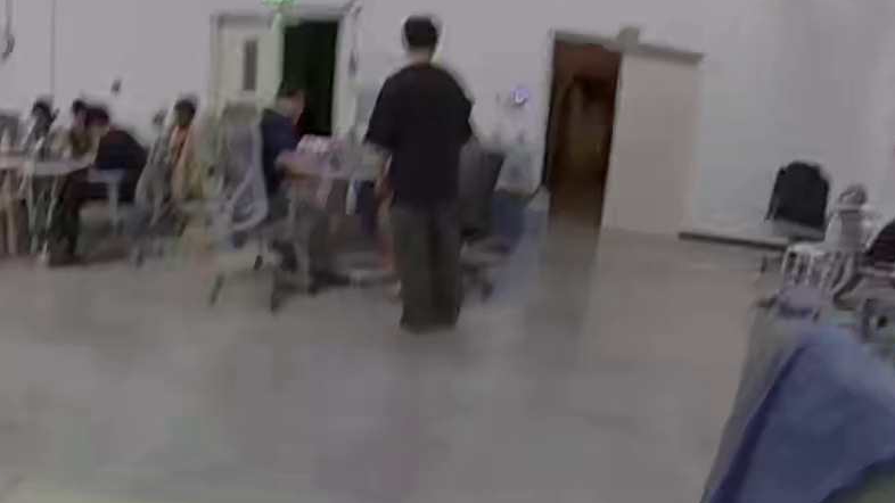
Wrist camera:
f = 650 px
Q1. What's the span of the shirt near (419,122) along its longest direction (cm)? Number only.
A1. 75

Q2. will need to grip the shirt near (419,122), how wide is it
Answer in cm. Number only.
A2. 50

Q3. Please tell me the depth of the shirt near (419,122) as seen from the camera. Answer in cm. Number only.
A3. 321

